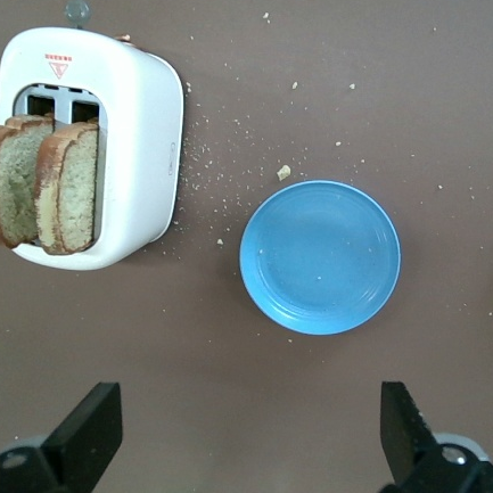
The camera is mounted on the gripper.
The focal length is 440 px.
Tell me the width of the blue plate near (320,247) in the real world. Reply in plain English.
Probably around 19.7 cm.

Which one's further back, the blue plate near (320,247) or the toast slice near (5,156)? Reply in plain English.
The blue plate, by depth.

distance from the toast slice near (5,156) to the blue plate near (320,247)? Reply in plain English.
About 35.5 cm.

